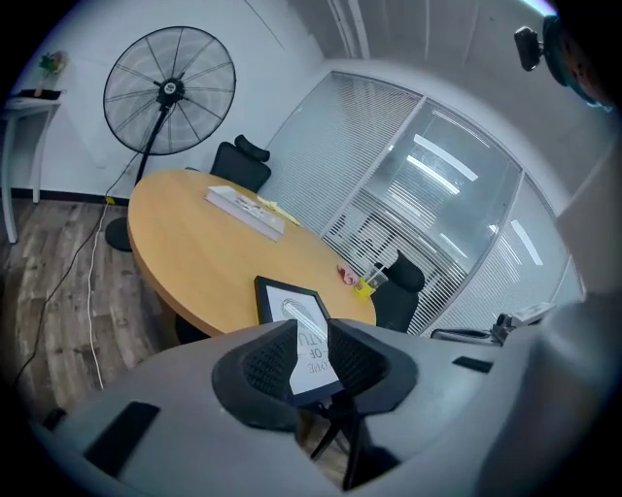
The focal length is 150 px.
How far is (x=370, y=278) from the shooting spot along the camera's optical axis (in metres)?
0.56

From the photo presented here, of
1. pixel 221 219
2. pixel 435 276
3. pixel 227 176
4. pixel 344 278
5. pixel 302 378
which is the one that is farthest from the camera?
pixel 227 176

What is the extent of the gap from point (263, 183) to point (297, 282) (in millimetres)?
1222

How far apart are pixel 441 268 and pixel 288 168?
150.9cm

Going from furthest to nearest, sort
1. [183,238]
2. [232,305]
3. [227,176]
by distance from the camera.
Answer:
[227,176] → [183,238] → [232,305]

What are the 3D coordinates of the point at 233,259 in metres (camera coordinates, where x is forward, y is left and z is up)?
(0.262, 0.150, -0.023)

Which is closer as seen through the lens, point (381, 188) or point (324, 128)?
point (381, 188)

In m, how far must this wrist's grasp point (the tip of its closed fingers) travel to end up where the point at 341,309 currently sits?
0.29

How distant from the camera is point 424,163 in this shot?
860 mm

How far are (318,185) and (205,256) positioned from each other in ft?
3.60

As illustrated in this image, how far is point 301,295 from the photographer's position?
0.966ft

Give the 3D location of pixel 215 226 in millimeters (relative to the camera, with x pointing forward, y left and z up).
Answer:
(305, 226, 49)

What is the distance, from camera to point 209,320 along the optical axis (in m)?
0.14

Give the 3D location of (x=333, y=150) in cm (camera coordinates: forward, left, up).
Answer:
(110.0, -18.5, 81.8)

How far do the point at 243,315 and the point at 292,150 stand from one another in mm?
1481

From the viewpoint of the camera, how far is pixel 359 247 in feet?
3.50

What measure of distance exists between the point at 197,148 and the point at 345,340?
1.67 metres

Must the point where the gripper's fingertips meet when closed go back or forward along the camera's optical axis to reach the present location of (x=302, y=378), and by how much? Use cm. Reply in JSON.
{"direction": "forward", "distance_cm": 3.3}

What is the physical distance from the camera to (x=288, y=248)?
496mm

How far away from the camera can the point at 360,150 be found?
3.350ft

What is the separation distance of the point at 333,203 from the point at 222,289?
1.04 metres

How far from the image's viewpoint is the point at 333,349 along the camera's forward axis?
0.09m

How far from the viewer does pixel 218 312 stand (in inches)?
6.19

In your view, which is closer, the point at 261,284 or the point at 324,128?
the point at 261,284

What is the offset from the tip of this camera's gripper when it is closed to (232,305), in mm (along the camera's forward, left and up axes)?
(70, 117, -26)

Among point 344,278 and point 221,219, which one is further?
point 344,278

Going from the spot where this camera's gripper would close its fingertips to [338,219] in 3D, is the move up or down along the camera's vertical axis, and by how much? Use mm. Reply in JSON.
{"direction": "up", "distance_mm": 270}
